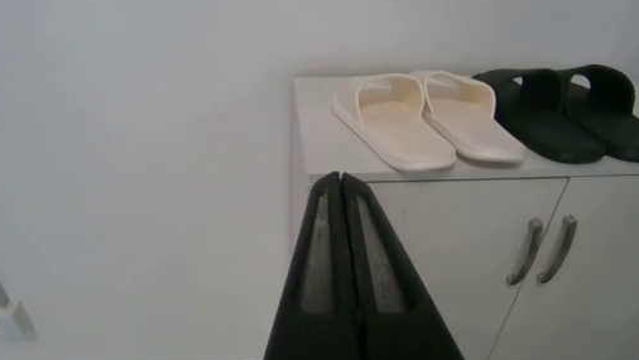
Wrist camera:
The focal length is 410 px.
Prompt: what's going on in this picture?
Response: a closed gripper points towards a white cabinet with two pairs of slide slippers, one cream and one dark, sitting on top against a plain wall.

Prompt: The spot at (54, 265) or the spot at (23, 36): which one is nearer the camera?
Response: spot at (23, 36)

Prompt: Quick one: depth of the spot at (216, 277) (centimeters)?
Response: 67.5

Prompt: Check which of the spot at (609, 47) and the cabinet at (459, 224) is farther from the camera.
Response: spot at (609, 47)

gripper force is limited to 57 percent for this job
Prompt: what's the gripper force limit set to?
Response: it's set to 57 percent.

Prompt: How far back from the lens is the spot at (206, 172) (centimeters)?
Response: 57.9

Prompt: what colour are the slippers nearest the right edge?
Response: very dark, almost black green

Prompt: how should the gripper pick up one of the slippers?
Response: pinch it gently by the strap or the edge of the sole and lift it straight up.

